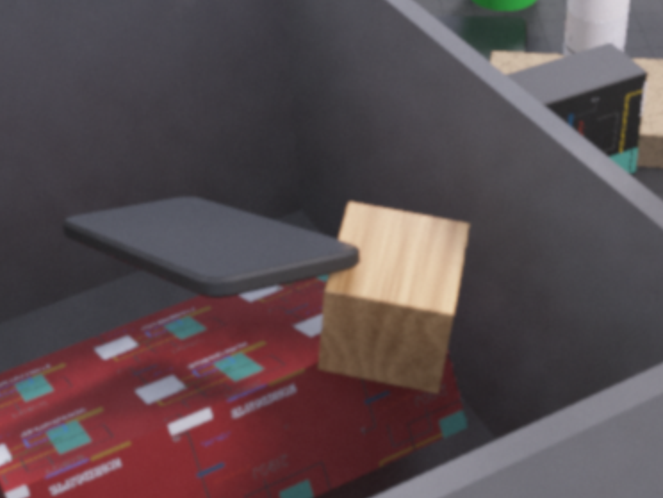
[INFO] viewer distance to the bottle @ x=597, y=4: 89.6 centimetres.
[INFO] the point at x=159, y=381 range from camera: 59.1 centimetres.
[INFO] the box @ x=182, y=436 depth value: 54.0 centimetres.
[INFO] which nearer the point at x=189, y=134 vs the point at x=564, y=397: The point at x=564, y=397.
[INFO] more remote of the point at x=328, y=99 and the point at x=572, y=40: The point at x=572, y=40.
